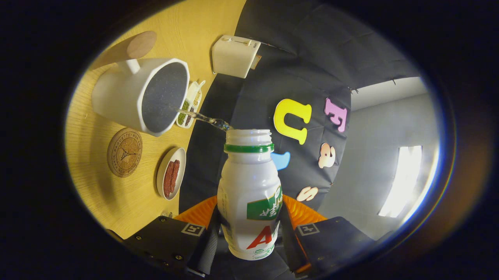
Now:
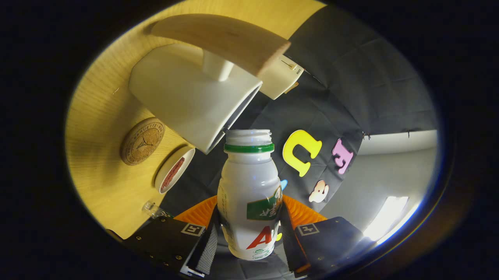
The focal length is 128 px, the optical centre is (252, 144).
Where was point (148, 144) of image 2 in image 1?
[130, 154]
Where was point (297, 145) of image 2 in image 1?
[286, 114]
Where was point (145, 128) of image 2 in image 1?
[121, 140]
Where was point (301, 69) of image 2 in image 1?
[258, 43]
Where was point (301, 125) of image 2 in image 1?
[284, 94]
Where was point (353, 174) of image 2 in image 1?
[355, 130]
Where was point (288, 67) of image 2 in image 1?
[243, 44]
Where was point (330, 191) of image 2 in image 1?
[338, 152]
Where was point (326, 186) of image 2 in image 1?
[332, 148]
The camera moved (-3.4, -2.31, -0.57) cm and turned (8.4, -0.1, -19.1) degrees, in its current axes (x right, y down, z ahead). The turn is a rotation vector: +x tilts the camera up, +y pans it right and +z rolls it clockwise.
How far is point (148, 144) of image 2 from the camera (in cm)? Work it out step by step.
Match in image 1: (130, 154)
Lens distortion: too large to triangulate
Depth ≈ 11.6 cm
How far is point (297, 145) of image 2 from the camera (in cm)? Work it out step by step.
Match in image 1: (286, 114)
Lens distortion: too large to triangulate
Depth ≈ 88.0 cm
